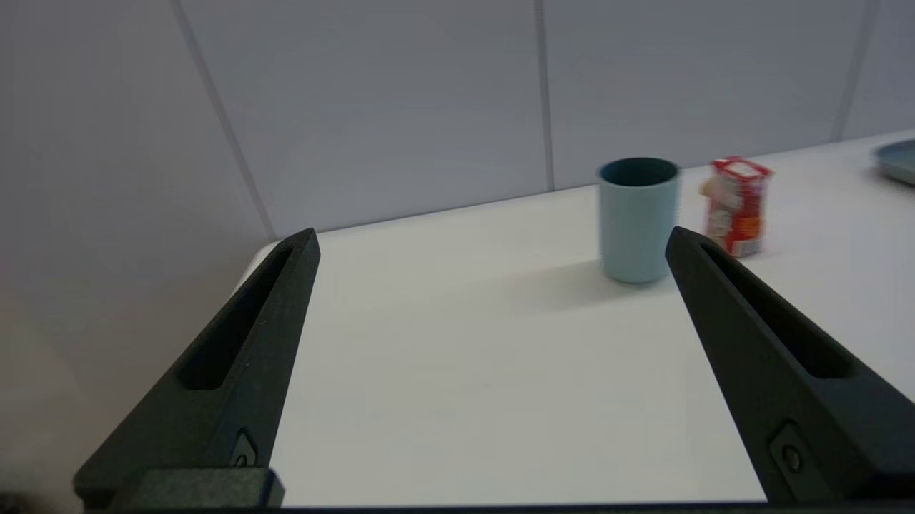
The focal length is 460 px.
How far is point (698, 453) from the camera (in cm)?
28.4
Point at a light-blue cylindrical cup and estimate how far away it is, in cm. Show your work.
Location: (624, 255)
Endpoints: (638, 158), (638, 283)
Size in the image = 283 - 158 = 125 px
Actual size ~ 12.0 cm
Distance from the camera = focal length * actual size / size in the image = 460 * 12.0 / 125 = 44.2 cm
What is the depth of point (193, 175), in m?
0.598
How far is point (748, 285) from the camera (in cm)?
9.6
